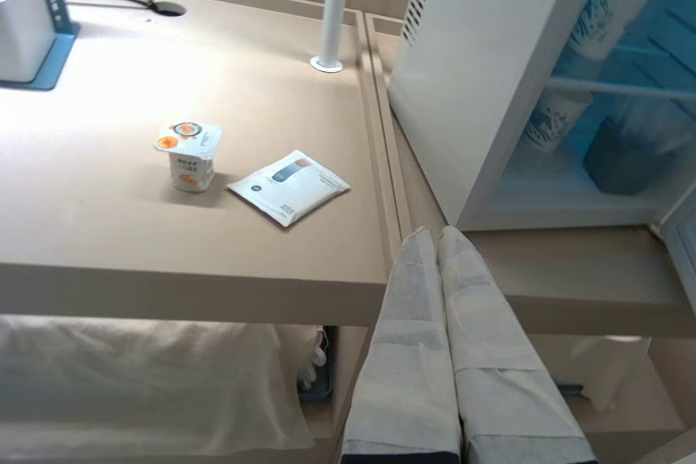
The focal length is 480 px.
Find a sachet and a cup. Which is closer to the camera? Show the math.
Sachet: at (289, 186), depth: about 60.3 cm
Cup: at (189, 155), depth: about 52.0 cm
Compare the depths: 52.0 < 60.3
Answer: cup
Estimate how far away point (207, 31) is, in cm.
82.3
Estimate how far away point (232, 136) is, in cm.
65.0
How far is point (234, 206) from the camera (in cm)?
56.7
